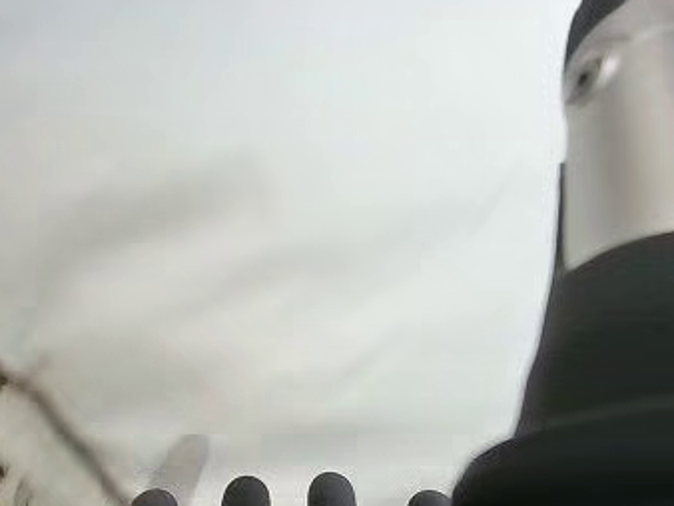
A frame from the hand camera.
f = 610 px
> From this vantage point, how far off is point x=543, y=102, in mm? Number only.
280
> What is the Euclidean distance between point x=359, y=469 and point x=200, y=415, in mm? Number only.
72
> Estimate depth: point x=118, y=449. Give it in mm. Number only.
258
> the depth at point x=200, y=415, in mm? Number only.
253
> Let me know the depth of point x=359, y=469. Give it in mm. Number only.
252
